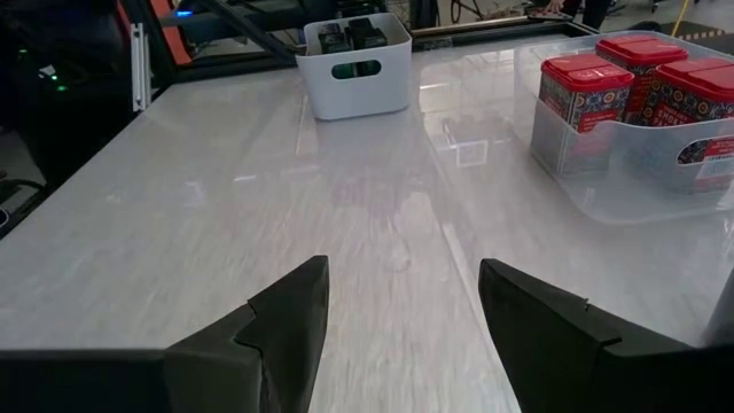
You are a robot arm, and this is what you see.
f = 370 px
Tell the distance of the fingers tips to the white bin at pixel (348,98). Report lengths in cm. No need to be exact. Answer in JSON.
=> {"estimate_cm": 38}
